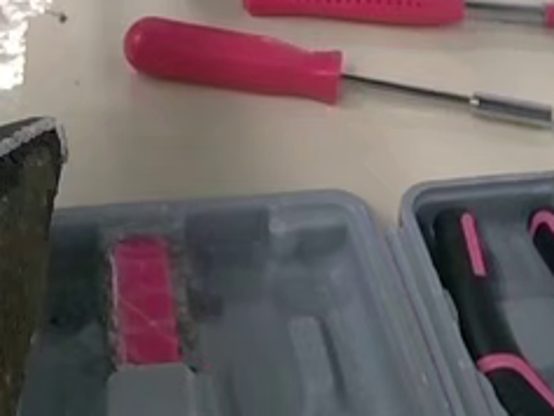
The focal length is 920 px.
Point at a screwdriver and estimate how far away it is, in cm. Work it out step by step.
Position in the image: (167, 50)
Edge pixels: (124, 42), (553, 113)
Size in the image = √((553 - 124)² + (113 - 42)²) = 435 px
Physical size ≈ 17.4 cm
Depth = focal length · physical size / size in the image = 920 · 17.4 / 435 = 36.8 cm
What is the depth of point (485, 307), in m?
0.274
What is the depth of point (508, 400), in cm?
24.9
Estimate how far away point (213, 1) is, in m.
0.416
